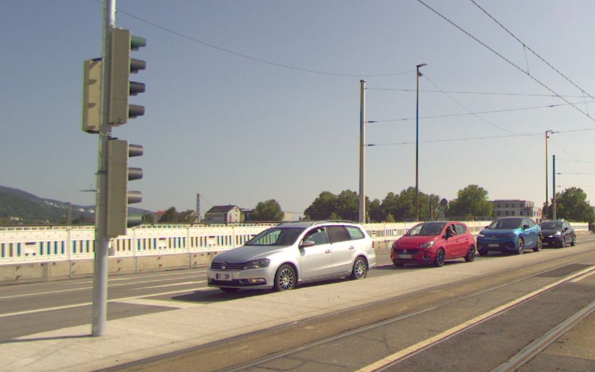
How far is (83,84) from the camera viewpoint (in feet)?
24.8

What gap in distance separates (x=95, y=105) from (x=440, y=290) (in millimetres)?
6628

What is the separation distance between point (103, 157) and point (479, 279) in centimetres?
817

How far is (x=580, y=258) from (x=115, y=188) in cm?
1461

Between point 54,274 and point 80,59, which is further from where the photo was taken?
point 54,274

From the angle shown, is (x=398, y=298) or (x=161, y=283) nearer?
(x=398, y=298)

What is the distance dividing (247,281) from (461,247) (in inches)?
417

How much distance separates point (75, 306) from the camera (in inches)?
440

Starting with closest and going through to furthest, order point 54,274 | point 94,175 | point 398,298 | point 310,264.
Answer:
point 94,175 → point 398,298 → point 310,264 → point 54,274

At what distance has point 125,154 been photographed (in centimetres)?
744

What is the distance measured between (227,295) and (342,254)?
2.98 meters

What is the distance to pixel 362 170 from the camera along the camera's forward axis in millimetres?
34481

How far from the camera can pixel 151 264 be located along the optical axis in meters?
20.3

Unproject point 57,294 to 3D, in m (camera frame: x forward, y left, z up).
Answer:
(13.25, 5.13, -2.28)

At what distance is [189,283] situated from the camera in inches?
580

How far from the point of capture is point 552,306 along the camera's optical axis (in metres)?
8.35

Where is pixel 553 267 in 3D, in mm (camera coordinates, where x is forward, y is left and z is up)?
(14263, -6835, -2090)

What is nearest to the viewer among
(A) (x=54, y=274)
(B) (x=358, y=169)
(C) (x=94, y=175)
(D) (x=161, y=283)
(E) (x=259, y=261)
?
(C) (x=94, y=175)

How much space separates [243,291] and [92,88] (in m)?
5.81

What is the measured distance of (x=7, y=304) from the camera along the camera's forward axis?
11588mm

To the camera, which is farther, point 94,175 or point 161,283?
point 161,283

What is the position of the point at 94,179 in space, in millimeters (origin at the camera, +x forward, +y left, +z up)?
(7351, 2424, 69)

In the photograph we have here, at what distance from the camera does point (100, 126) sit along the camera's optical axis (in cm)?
745
